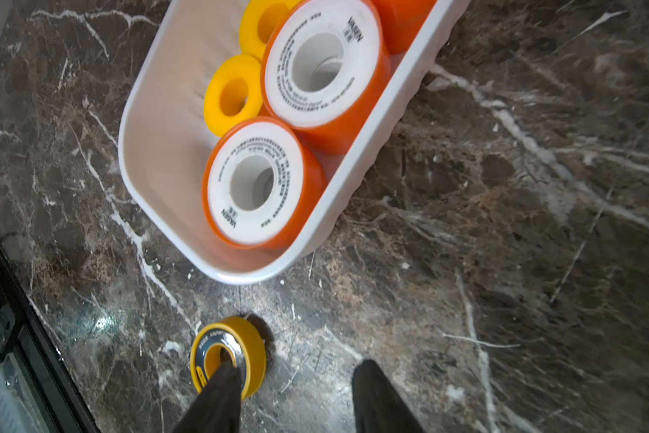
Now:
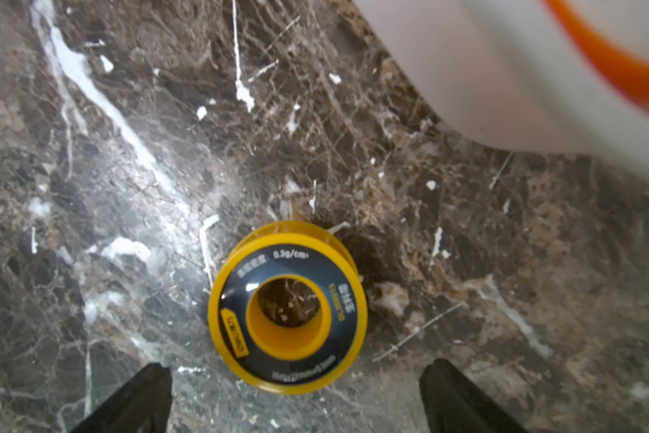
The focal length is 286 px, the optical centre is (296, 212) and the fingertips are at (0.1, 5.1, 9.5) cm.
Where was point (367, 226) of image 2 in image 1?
[260, 311]
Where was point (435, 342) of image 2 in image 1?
[310, 374]
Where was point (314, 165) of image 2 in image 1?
[232, 286]
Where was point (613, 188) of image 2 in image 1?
[372, 257]
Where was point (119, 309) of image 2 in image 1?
[170, 378]
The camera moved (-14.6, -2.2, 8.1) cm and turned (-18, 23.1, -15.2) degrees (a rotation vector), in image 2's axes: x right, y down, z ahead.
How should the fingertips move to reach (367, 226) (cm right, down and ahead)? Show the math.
Match in image 1: (260, 311)
Lens distortion: small
Without the rotation = (260, 311) rotated by (18, -23.1, 15.2) degrees = (119, 195)
Shift in x = 119 − 367 = -248 px
Pixels from centre = 119 − 296 = -177 px
Depth = (focal length × move right − pixels from centre × move ahead) ÷ shift = (286 × (-14.6) − (-177) × 8.1) ÷ (-248) = (-4175.6 − (-1433.7)) ÷ (-248) = -2741.9 ÷ (-248) = 11.1 cm
Right of the camera = (x − centre x) × depth ÷ focal length = (367 − 296) × 11.1 ÷ 286 = 2.8 cm
Down from the camera = (y − centre y) × depth ÷ focal length = (226 − 212) × 11.1 ÷ 286 = 0.5 cm
From the fingertips = (right, down, depth) − fingertips = (2.8, 0.5, 11.1) − (0.1, 5.1, 9.5) = (2.7, -4.6, 1.6) cm
Between the fingers? no
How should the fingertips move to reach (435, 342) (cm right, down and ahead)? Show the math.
Match in image 1: (310, 374)
Lens distortion: small
Without the rotation = (310, 374) rotated by (18, -23.1, 15.2) degrees = (165, 262)
Shift in x = 165 − 435 = -270 px
Pixels from centre = 165 − 296 = -131 px
Depth = (focal length × move right − pixels from centre × move ahead) ÷ shift = (286 × (-14.6) − (-131) × 8.1) ÷ (-270) = (-4175.6 − (-1061.1)) ÷ (-270) = -3114.5 ÷ (-270) = 11.5 cm
Right of the camera ≈ 5.6 cm
Down from the camera ≈ 4.9 cm
From the fingertips = (right, down, depth) − fingertips = (5.6, 4.9, 11.5) − (0.1, 5.1, 9.5) = (5.5, -0.2, 2.0) cm
Between the fingers? no
